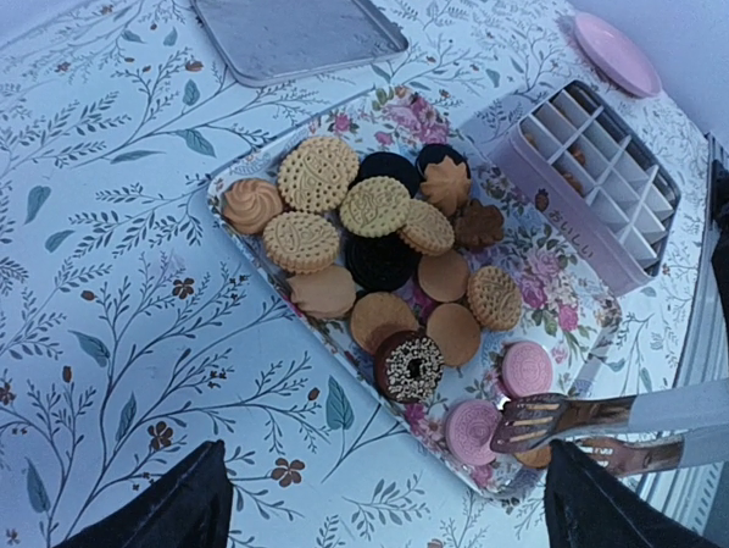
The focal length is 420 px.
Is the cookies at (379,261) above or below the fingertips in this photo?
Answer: Above
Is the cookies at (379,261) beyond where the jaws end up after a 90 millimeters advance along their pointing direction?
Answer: Yep
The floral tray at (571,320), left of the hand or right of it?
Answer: Right
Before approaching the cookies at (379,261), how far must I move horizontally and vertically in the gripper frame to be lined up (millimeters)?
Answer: 5 millimeters to the left; 30 millimeters down
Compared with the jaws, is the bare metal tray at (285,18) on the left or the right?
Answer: Left
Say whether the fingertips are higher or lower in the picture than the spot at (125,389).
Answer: Lower
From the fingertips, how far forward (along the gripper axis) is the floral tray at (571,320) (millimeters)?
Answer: Approx. 204 millimeters
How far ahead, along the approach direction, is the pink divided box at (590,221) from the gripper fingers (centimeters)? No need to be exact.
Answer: Approx. 23 centimeters
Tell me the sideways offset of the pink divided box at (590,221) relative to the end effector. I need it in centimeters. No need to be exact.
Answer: 16 centimeters to the right
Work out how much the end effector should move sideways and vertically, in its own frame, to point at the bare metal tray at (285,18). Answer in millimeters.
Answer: 103 millimeters to the left; 148 millimeters up
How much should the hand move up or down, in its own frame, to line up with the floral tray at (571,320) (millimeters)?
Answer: 97 millimeters down
